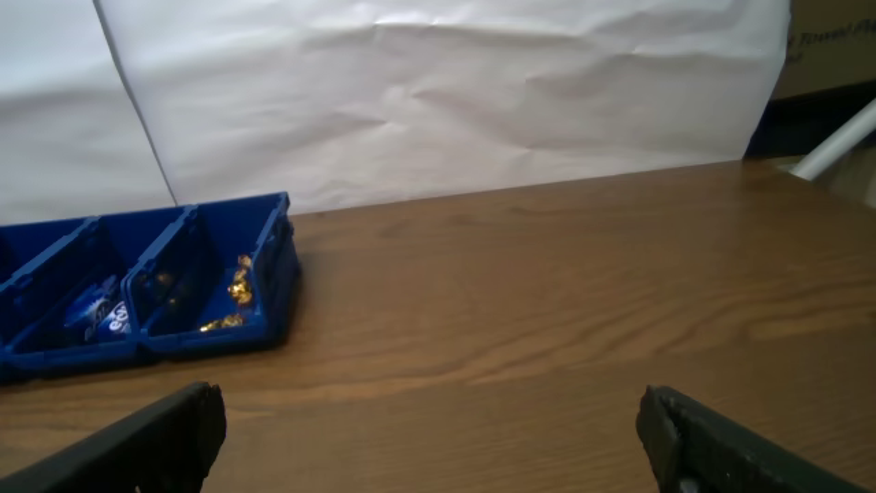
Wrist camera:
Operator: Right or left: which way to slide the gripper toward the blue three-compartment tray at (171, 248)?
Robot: Left
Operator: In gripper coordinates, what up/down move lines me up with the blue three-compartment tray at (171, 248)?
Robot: Down: 113 mm
